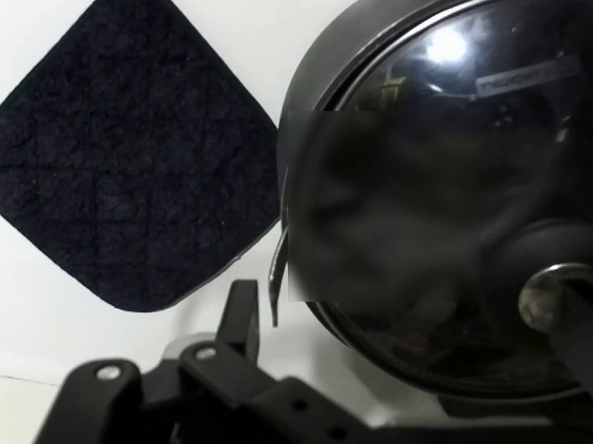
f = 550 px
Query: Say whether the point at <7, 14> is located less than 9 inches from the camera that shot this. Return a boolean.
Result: false
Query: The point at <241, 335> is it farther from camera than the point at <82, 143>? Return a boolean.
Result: false
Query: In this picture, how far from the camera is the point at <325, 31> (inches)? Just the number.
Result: 11.6
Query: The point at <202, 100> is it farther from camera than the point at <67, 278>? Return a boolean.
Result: false
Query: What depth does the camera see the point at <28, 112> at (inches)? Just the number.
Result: 12.1
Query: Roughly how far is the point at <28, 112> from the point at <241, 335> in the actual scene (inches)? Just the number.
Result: 9.6
